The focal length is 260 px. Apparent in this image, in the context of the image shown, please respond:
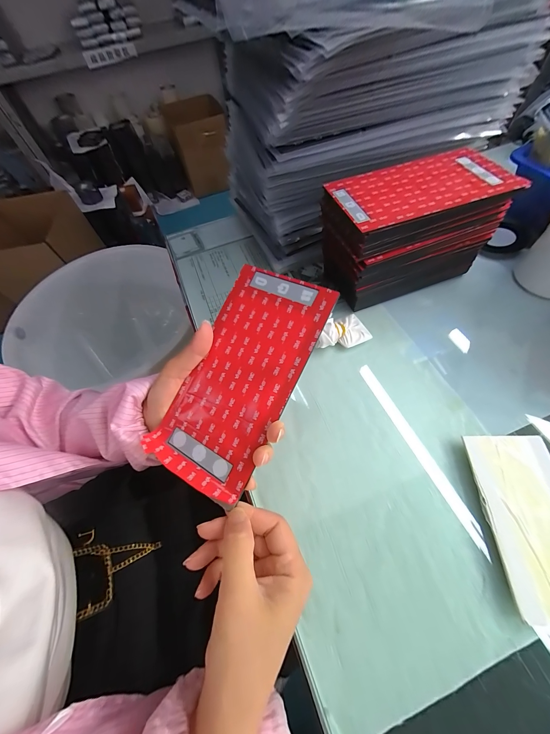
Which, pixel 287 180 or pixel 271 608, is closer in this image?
pixel 271 608

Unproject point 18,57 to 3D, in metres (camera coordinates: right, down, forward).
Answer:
(-1.478, -1.784, 1.525)

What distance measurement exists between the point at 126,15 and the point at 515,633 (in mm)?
3045

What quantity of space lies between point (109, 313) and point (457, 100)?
3.282 feet

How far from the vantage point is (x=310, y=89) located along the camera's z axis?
0.258m

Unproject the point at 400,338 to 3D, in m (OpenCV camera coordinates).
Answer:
(0.178, -0.041, 0.373)

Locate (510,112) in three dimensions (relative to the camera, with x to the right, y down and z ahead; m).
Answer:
(0.318, -0.343, 0.358)

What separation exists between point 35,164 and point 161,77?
105.3cm

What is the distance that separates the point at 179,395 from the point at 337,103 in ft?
1.144

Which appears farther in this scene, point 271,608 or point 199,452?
point 199,452

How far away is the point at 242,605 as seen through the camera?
159 mm

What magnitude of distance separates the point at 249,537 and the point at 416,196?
14.77 inches

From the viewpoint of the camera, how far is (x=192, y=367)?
0.243 m

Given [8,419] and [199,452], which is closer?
[199,452]

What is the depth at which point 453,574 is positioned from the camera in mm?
238

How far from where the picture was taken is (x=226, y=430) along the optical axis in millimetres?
227

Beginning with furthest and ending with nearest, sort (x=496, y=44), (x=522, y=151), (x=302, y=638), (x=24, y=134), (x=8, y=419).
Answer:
(x=24, y=134)
(x=522, y=151)
(x=496, y=44)
(x=8, y=419)
(x=302, y=638)

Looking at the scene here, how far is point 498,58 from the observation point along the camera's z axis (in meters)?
0.319

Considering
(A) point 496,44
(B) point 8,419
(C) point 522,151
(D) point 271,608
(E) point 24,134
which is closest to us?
(D) point 271,608

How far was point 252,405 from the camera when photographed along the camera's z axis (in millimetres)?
224

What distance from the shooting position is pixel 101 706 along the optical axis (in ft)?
0.638

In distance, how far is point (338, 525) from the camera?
26.3 cm

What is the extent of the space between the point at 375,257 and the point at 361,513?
11.11 inches
